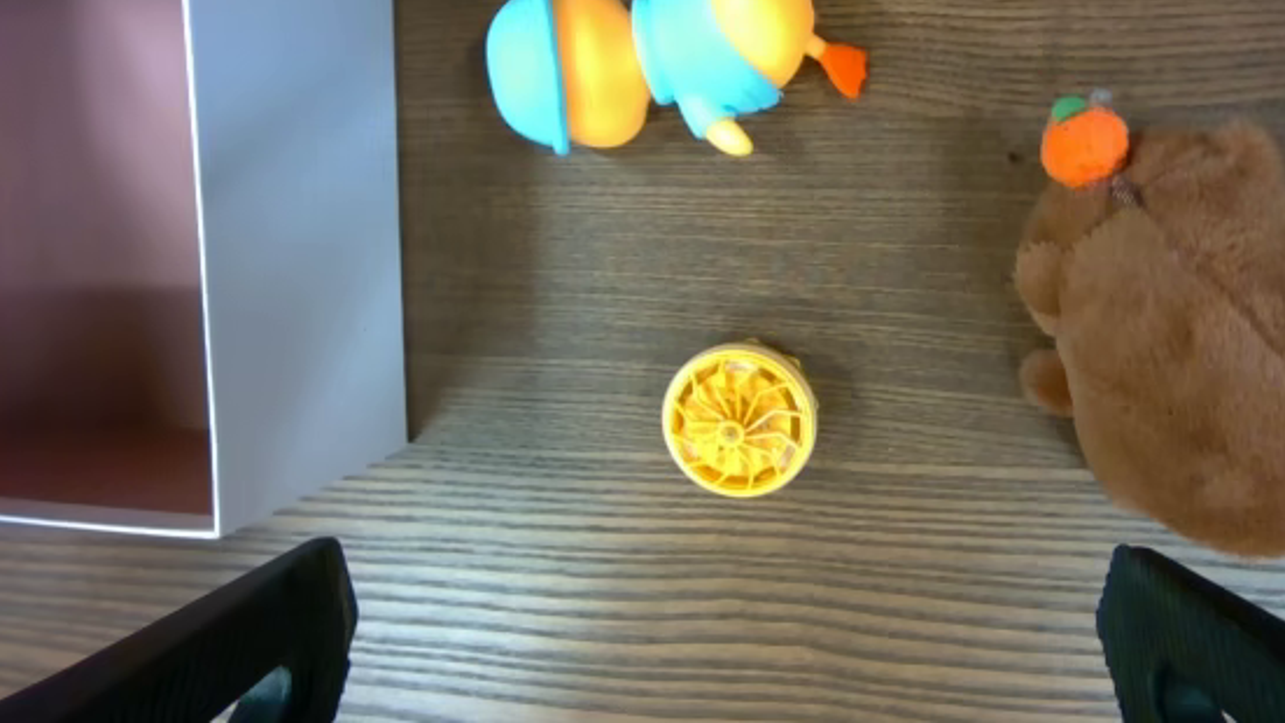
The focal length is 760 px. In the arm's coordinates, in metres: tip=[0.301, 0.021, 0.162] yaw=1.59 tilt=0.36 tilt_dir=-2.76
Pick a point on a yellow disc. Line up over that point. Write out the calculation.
Yellow disc: at (742, 404)
Spot straight below the gripper: (798, 364)
Error right in the image ≈ -0.017 m
Error up in the image ≈ -0.013 m
Image right, in the arm's axes = (cos(yaw), sin(yaw)) = (cos(1.59), sin(1.59)) = (-0.019, 1.000)
Image up, in the arm's axes = (-sin(yaw), cos(yaw)) = (-1.000, -0.019)
Move = error right · image right + error up · image up = -0.017 · (-0.019, 1.000) + (-0.013) · (-1.000, -0.019) = (0.013, -0.017) m
Target = tip + move = (0.301, 0.021) + (0.013, -0.017) = (0.314, 0.004) m
Length of the move = √(0.013² + (-0.017)²) = 0.021 m
Already lined up (within 0.02 m)? 0.021 ≥ 0.02, so no
